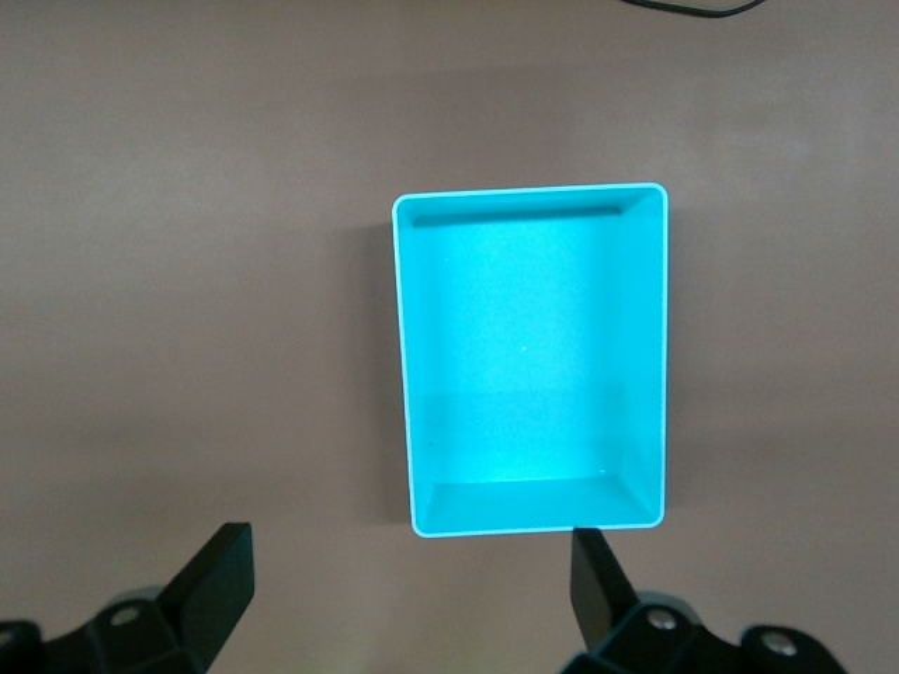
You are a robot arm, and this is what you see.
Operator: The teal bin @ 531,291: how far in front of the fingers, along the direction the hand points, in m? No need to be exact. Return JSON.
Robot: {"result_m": 0.42}
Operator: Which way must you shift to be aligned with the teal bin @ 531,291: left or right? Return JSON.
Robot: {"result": "right"}
